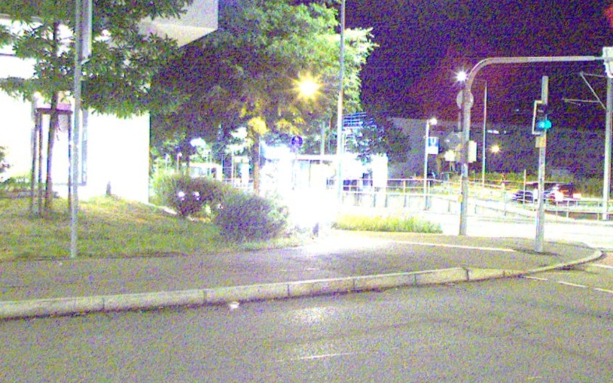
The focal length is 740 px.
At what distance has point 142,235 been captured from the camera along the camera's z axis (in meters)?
11.7

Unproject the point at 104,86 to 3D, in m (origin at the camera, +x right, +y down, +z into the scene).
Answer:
(-3.67, -1.84, 13.37)

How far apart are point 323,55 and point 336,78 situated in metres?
1.89

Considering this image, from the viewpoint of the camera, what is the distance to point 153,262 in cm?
923

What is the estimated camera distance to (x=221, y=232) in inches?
480

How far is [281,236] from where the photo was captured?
12266 mm

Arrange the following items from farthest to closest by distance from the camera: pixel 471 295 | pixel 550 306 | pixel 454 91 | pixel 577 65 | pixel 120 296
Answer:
pixel 577 65 > pixel 454 91 > pixel 471 295 > pixel 550 306 > pixel 120 296

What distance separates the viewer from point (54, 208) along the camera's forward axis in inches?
568

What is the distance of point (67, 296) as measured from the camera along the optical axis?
23.7ft

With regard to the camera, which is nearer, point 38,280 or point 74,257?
point 38,280

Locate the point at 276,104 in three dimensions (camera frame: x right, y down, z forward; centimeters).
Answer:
(-128, -343, 3058)

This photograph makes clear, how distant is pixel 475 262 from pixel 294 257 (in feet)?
9.10

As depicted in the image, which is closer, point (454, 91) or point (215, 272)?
point (215, 272)

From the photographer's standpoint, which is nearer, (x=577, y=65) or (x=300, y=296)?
(x=300, y=296)

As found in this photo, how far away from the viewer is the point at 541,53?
23.6 metres

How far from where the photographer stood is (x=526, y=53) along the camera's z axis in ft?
76.3

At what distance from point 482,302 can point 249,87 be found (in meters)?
22.3

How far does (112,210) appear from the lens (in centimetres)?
1579

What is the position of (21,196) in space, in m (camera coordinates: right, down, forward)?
(-6.08, 0.11, 15.79)

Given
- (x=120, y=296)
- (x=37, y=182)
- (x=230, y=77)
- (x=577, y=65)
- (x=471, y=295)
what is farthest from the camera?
(x=577, y=65)

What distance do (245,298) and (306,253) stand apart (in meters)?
2.42

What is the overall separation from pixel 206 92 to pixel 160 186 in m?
15.3

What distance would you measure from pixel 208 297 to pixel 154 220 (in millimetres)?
5700
